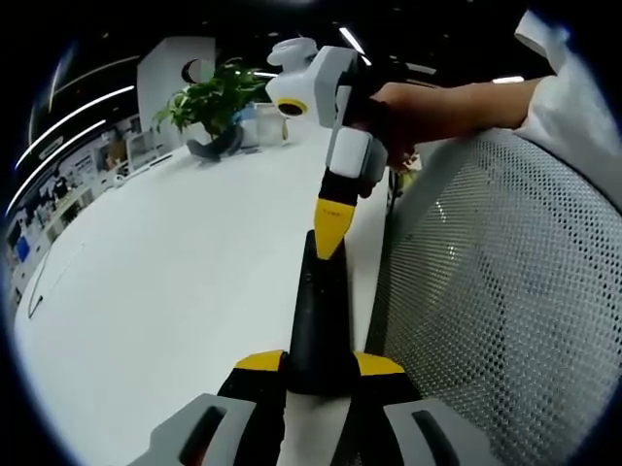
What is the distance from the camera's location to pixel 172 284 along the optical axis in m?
0.17

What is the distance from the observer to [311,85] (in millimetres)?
120

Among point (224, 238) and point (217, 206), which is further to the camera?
point (217, 206)

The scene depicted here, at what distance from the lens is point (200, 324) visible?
0.14 metres

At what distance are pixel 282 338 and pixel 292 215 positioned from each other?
160 millimetres

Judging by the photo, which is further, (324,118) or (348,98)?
(324,118)

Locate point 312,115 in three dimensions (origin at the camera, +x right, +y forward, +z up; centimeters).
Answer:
(-0.8, 15.6, 12.0)

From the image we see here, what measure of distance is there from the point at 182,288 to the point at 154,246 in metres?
0.11

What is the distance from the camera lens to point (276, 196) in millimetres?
295

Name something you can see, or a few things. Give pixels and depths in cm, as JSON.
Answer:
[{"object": "black remote", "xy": [319, 310], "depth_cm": 13.1}]

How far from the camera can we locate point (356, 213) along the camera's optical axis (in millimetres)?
256

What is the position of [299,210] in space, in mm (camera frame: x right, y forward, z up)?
(-28, 264, 50)

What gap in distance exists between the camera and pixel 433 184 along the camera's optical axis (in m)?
0.18

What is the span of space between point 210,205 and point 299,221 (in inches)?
6.22

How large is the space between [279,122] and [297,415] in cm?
65.3

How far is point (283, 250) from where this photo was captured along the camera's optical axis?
0.20 meters

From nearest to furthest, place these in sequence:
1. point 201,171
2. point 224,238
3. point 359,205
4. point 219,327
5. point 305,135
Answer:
point 219,327
point 224,238
point 359,205
point 201,171
point 305,135

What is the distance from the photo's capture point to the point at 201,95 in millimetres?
406
